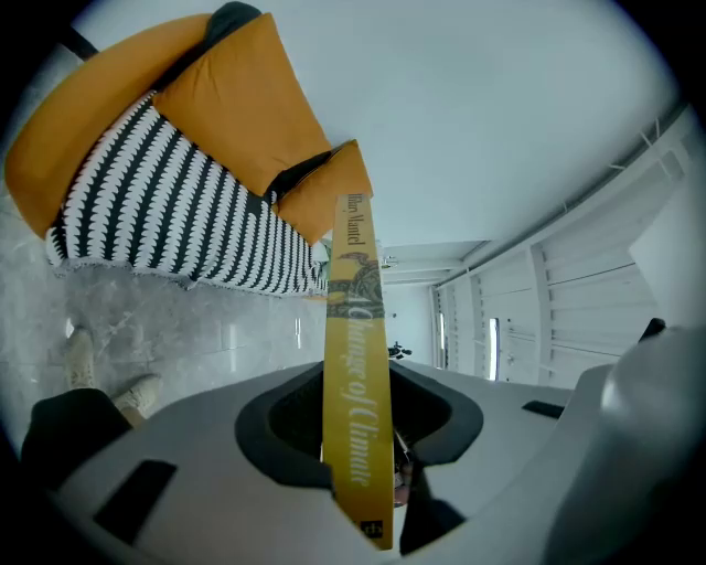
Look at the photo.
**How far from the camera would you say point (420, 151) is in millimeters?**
631 millimetres.

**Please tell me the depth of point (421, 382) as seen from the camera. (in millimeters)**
69 millimetres.

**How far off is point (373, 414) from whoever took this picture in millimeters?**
71 millimetres.

